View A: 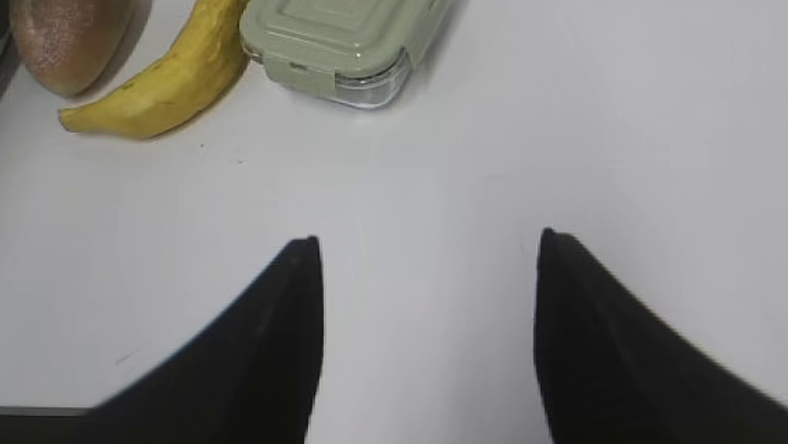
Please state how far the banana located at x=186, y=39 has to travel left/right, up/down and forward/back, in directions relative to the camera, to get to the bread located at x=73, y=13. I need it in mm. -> 67 mm left, 16 mm up, 2 mm back
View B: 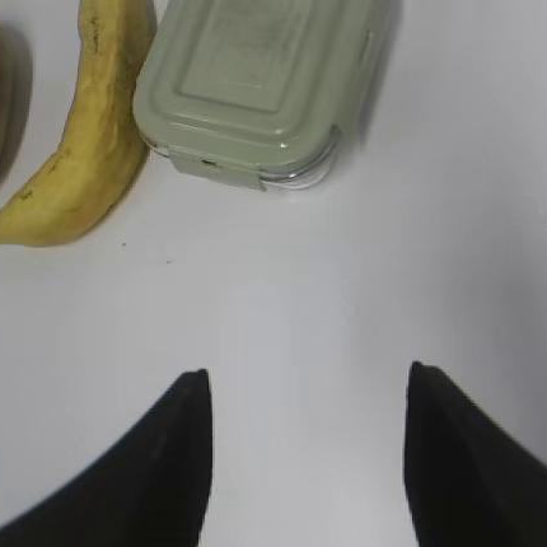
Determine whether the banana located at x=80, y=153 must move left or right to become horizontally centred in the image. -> right
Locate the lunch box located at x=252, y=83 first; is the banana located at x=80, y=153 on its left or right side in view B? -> left
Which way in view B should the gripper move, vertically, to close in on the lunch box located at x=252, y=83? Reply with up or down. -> up
